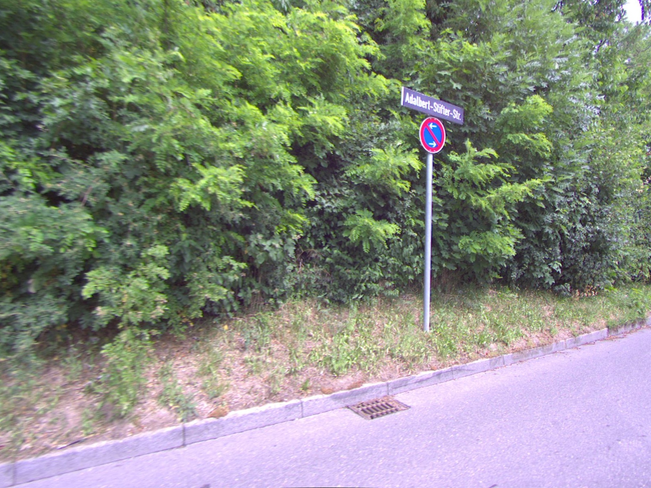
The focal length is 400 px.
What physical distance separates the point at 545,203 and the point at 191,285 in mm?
5921

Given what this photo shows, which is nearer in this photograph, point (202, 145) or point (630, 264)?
point (202, 145)

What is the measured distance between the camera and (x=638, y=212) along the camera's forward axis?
9.36 metres

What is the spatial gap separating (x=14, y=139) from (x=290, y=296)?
2.98 metres

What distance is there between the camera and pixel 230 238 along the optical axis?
412 cm

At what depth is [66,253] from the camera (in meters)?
2.79

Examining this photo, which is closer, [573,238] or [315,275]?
[315,275]

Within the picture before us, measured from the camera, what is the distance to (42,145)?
10.4 ft

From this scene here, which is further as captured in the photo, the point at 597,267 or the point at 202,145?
the point at 597,267

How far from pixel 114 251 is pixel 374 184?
303cm

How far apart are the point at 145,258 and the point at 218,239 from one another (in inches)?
29.9

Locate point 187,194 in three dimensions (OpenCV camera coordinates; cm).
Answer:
(-106, -37, 310)

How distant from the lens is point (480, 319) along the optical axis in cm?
576

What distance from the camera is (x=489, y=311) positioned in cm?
601

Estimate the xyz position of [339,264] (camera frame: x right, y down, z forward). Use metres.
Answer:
(0.19, 0.25, 5.11)

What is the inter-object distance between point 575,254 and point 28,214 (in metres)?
8.08

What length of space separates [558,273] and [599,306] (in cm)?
92

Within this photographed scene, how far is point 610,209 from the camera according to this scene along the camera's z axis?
7.36m

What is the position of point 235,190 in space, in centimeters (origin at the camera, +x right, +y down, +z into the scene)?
(-72, -41, 322)

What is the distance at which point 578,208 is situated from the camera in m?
6.85

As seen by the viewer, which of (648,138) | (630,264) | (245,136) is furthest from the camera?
(648,138)

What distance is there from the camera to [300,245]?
5.10 m

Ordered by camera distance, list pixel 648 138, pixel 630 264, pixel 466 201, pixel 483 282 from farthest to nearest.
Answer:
1. pixel 648 138
2. pixel 630 264
3. pixel 483 282
4. pixel 466 201
